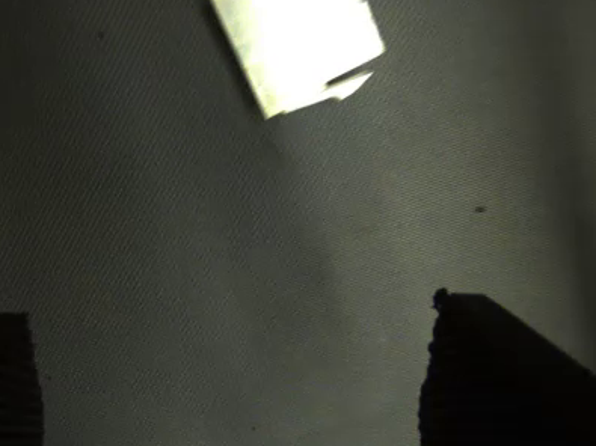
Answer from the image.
1. Camera distance of the surface at (x=202, y=110)? (Unit: mm)
207
2. How far is the surface at (x=47, y=293) from where the picture was taken? (Unit: mm)
217
3. What's the depth of the surface at (x=159, y=172) in this frame? (Unit: mm)
210
